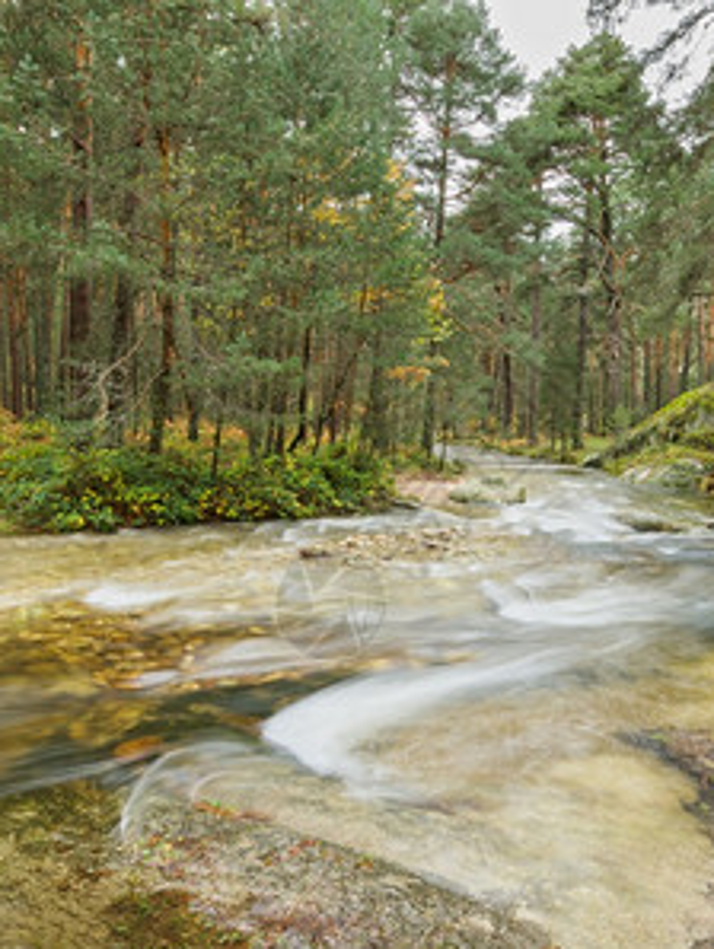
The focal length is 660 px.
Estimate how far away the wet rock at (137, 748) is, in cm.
415.6
